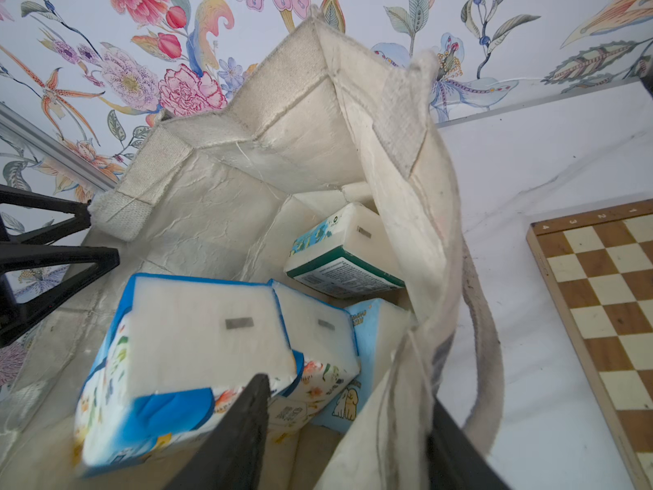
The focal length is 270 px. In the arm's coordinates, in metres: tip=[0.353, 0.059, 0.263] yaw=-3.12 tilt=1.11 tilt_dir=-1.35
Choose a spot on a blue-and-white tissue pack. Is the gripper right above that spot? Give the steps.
Blue-and-white tissue pack: pixel (382, 322)
Going straight down, the gripper lands at: (423, 425)
Gap right in the image ≈ -0.007 m
Gap up in the image ≈ 0.061 m
Image right, in the arm's axes = (cos(yaw), sin(yaw)) = (cos(-3.12), sin(-3.12)) = (-1.000, -0.022)
Image up, in the arm's axes = (-sin(yaw), cos(yaw)) = (0.022, -1.000)
Move = gap right × image right + gap up × image up = -0.007 × (-1.000, -0.022) + 0.061 × (0.022, -1.000) = (0.008, -0.061) m
Goal = tip + move = (0.353, 0.059) + (0.008, -0.061) = (0.361, -0.002) m
Distance to move = √(0.008² + (-0.061)²) = 0.062 m
Lined up (within 0.02 m)? 0.062 ≥ 0.02, so no
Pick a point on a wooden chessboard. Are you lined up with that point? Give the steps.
Wooden chessboard: pixel (641, 284)
Going straight down, the gripper lands at: (423, 425)
Gap right in the image ≈ 0.216 m
Gap up in the image ≈ 0.099 m
Image right, in the arm's axes = (cos(yaw), sin(yaw)) = (cos(-3.12), sin(-3.12)) = (-1.000, -0.022)
Image up, in the arm's axes = (-sin(yaw), cos(yaw)) = (0.022, -1.000)
Move = gap right × image right + gap up × image up = 0.216 × (-1.000, -0.022) + 0.099 × (0.022, -1.000) = (-0.214, -0.104) m
Goal = tip + move = (0.353, 0.059) + (-0.214, -0.104) = (0.139, -0.045) m
Distance to move = √((-0.214)² + (-0.104)²) = 0.238 m
Lined up (within 0.02 m)? 0.238 ≥ 0.02, so no
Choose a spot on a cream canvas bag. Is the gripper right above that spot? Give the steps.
Cream canvas bag: pixel (325, 136)
Going straight down, the gripper lands at: (423, 425)
Gap right in the image ≈ -0.018 m
Gap up in the image ≈ 0.161 m
Image right, in the arm's axes = (cos(yaw), sin(yaw)) = (cos(-3.12), sin(-3.12)) = (-1.000, -0.022)
Image up, in the arm's axes = (-sin(yaw), cos(yaw)) = (0.022, -1.000)
Move = gap right × image right + gap up × image up = -0.018 × (-1.000, -0.022) + 0.161 × (0.022, -1.000) = (0.022, -0.161) m
Goal = tip + move = (0.353, 0.059) + (0.022, -0.161) = (0.375, -0.102) m
Distance to move = √(0.022² + (-0.161)²) = 0.162 m
Lined up (within 0.02 m)? 0.162 ≥ 0.02, so no
